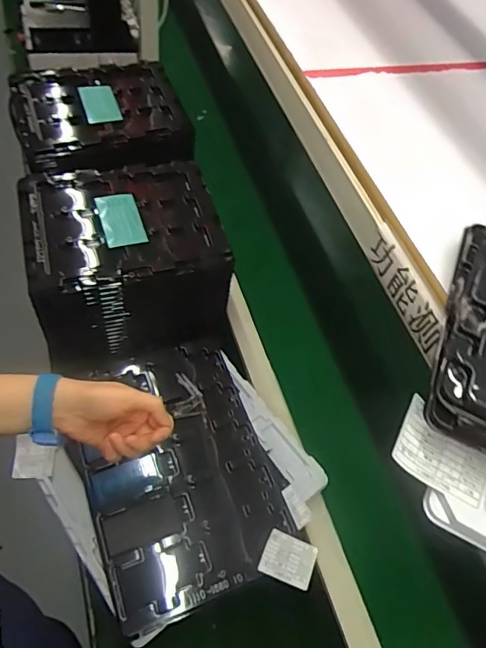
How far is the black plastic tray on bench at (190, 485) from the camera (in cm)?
64.5
